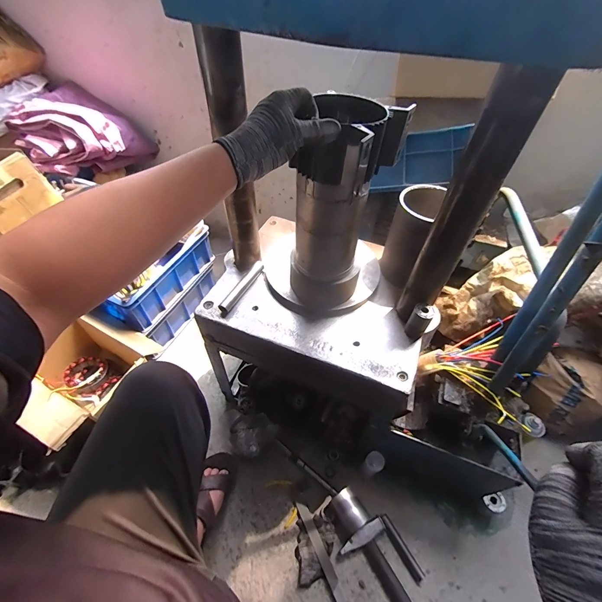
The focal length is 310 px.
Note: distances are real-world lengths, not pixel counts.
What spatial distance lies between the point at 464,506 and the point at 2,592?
0.91 metres

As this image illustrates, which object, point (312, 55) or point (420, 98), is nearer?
point (420, 98)

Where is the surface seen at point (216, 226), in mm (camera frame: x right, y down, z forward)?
(-377, -333, 1374)

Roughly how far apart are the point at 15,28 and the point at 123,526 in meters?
1.62

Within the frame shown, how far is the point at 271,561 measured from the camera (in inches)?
28.72

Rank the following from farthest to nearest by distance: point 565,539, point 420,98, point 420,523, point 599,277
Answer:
point 420,523, point 420,98, point 599,277, point 565,539

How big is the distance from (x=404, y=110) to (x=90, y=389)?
1.04 metres

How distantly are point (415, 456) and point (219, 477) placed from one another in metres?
0.53

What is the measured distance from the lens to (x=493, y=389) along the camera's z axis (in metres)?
0.58

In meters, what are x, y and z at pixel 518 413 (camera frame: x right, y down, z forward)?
(0.438, 0.227, 0.622)

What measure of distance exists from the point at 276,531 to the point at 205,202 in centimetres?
79.7

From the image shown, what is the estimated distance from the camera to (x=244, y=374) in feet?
3.04

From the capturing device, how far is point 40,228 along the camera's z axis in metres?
0.28

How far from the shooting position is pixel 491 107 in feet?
1.20

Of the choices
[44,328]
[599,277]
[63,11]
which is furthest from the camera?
[63,11]

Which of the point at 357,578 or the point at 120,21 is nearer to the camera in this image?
the point at 357,578

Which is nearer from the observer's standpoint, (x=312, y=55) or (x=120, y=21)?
(x=312, y=55)

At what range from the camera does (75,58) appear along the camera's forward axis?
1098 millimetres

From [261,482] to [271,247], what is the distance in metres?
0.63

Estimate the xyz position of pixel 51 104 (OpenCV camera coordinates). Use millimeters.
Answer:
(-848, -668, 1050)

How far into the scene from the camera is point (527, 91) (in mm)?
333

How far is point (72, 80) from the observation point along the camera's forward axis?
46.22 inches

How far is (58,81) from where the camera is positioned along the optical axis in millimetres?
1177
